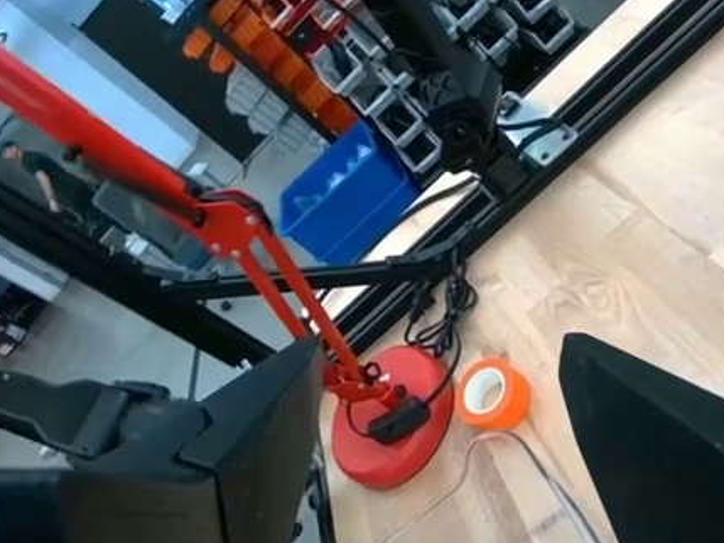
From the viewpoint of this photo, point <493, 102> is 21 inches away.
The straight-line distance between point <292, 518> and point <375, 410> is 18 inches.
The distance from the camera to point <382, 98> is 85 inches.
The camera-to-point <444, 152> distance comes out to 22 inches.
